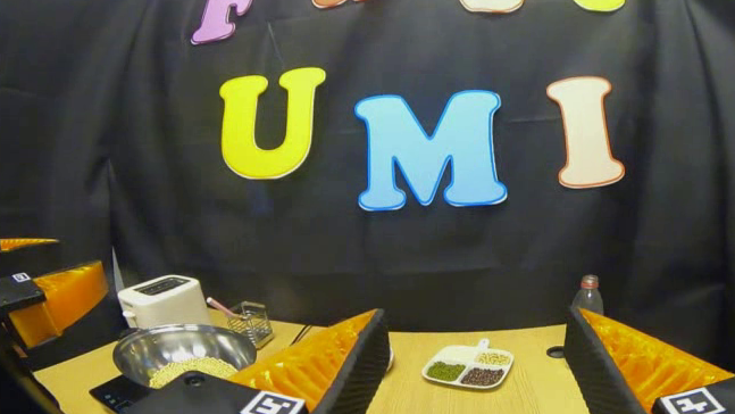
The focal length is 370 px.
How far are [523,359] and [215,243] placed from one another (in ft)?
2.870

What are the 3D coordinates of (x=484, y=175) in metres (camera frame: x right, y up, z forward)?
(0.272, 0.081, 0.816)

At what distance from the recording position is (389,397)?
1.930 ft

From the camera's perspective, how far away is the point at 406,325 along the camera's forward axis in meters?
0.887

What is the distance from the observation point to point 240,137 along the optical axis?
3.212 ft

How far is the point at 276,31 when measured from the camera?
3.164 feet

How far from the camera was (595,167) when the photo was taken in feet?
2.442

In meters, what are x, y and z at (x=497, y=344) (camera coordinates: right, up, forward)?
(0.267, -0.361, 0.738)

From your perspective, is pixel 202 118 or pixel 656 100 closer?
pixel 656 100

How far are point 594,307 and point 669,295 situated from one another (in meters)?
0.405

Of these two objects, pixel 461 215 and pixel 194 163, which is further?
pixel 194 163

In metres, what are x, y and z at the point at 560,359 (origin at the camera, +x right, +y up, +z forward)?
(0.357, -0.369, 0.607)

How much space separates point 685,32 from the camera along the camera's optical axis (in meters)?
0.598

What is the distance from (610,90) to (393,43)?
594 mm

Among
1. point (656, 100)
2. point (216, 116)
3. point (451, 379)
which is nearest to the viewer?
point (451, 379)

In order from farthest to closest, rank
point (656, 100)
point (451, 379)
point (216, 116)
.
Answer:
point (216, 116) → point (656, 100) → point (451, 379)

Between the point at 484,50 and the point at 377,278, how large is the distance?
27.87 inches

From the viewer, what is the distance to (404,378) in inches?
25.59

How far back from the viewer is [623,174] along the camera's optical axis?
728 millimetres

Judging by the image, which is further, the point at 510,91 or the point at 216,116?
the point at 216,116

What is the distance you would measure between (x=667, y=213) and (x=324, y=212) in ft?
2.845

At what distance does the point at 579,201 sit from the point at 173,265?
1.206 metres

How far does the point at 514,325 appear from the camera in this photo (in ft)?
2.677
